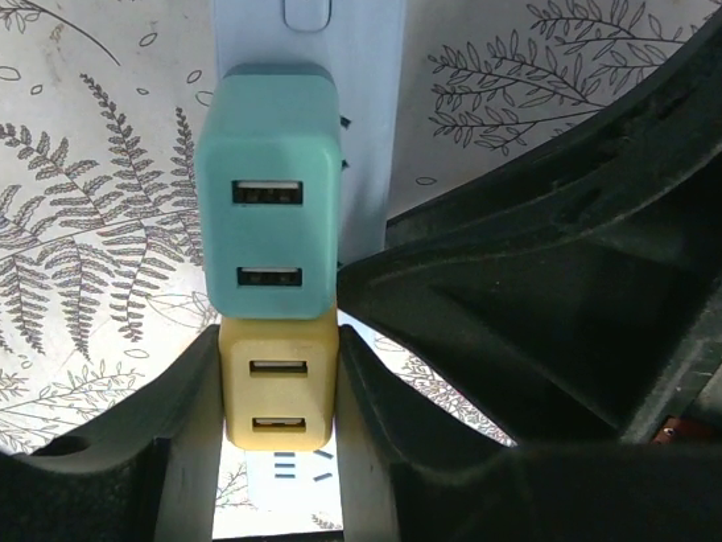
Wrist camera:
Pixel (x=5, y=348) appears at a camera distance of 20.5 cm.
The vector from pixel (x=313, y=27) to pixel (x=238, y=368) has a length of 7.6 cm.
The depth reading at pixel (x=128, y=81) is 15.4 cm.
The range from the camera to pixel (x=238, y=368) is 11.9 cm.
